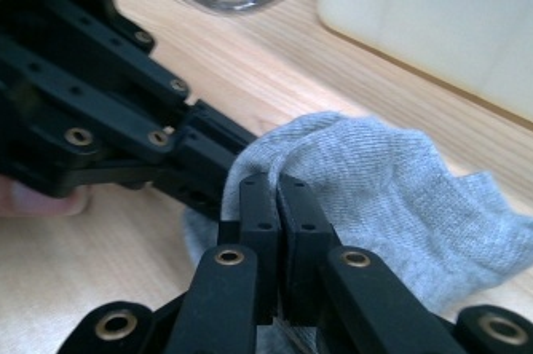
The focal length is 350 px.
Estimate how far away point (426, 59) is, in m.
0.173
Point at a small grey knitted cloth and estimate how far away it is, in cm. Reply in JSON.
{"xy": [433, 219], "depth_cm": 9.5}
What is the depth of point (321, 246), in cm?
7.2
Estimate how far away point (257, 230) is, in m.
0.073
